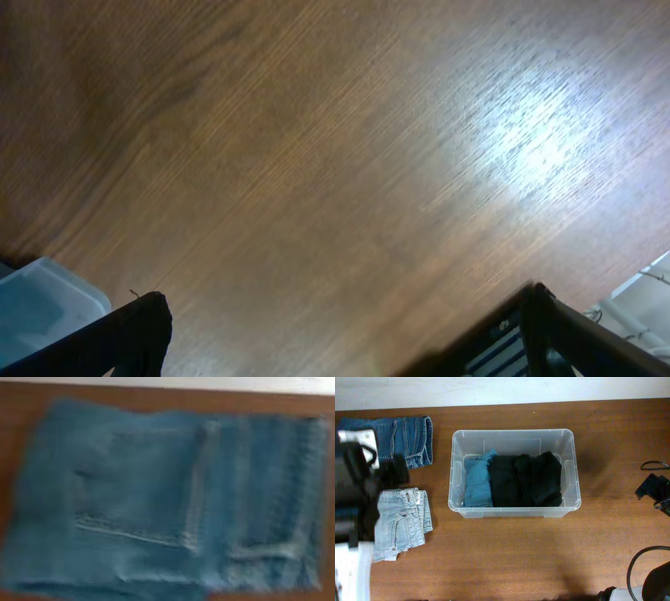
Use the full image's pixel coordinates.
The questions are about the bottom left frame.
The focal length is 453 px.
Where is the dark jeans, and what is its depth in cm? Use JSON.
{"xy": [168, 508], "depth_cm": 46.2}
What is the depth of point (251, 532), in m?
0.429
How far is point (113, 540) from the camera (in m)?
0.457
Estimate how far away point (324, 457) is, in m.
0.449
